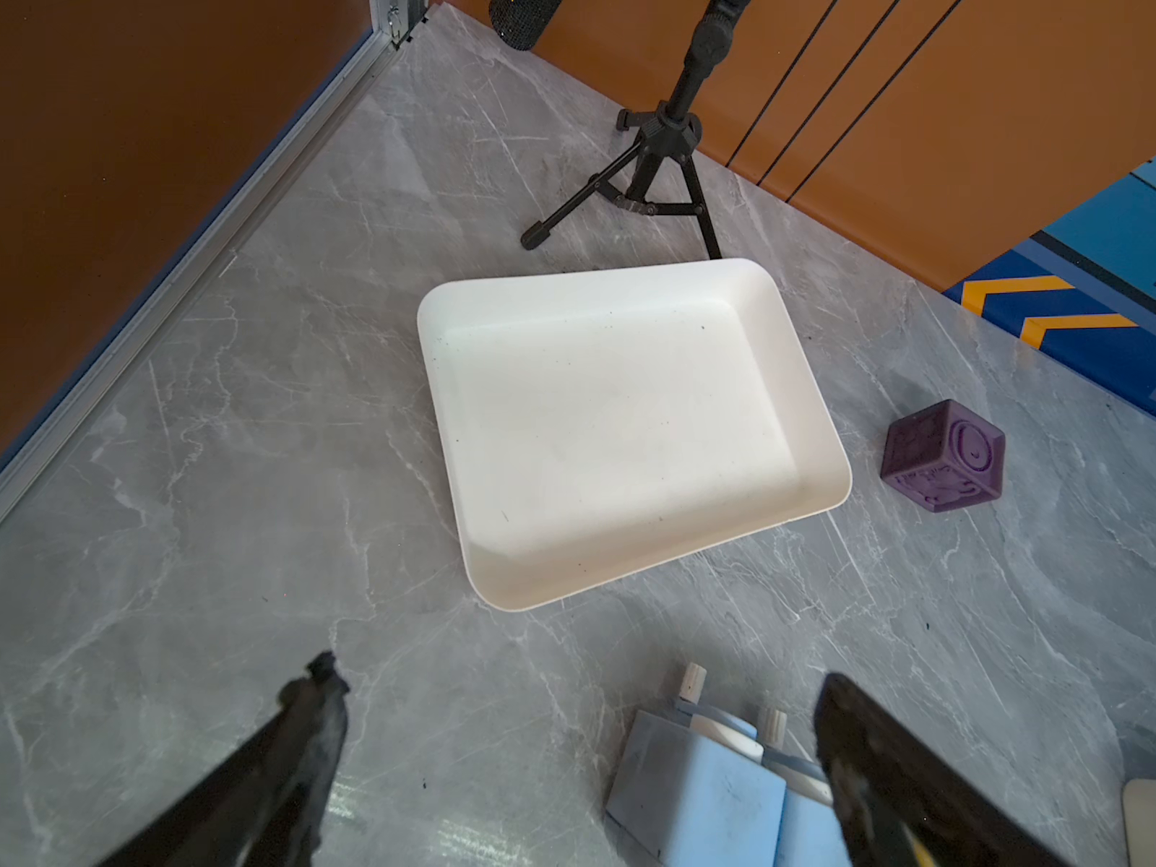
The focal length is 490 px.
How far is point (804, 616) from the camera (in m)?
0.343
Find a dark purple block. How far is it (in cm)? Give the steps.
Pixel: (943, 453)
Opposite edges: (939, 512), (947, 399)
Size in pixels = √((947 − 939)² + (512 − 399)²) = 113 px
Physical size ≈ 8.8 cm
Depth = focal length × physical size ÷ size in pixels = 490 × 8.8 ÷ 113 = 38.2 cm
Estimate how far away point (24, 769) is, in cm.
21.2
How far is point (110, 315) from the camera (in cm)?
31.0
